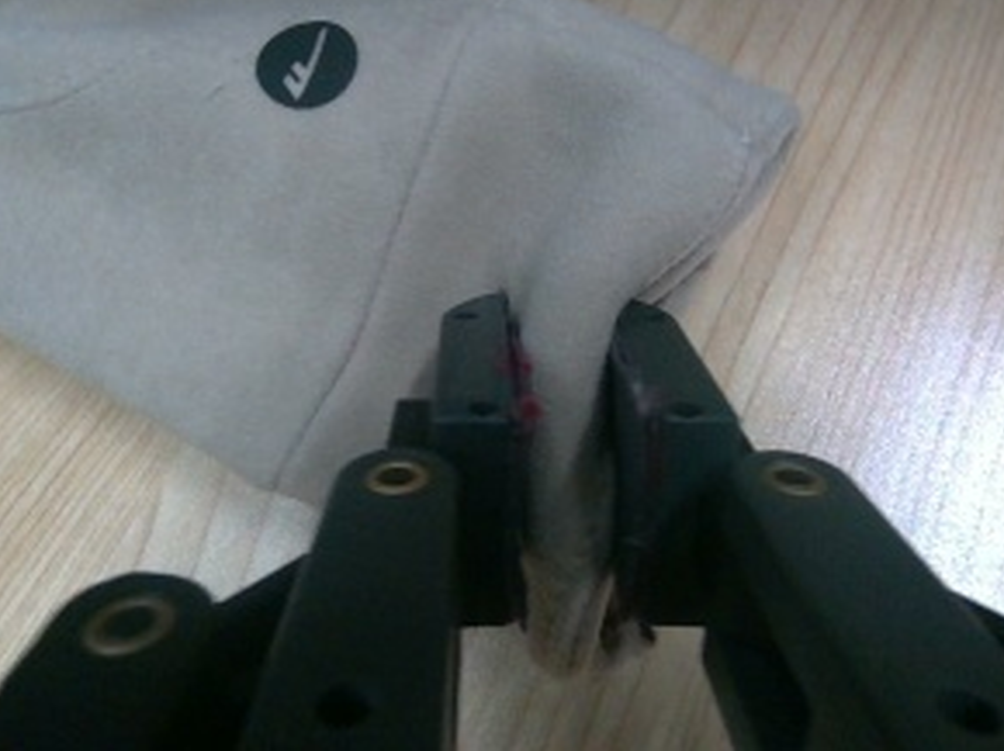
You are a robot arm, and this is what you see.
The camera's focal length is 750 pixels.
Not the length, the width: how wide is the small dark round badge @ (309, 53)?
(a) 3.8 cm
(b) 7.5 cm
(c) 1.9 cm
c
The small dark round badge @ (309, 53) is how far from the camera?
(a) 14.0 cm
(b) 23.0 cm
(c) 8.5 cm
a
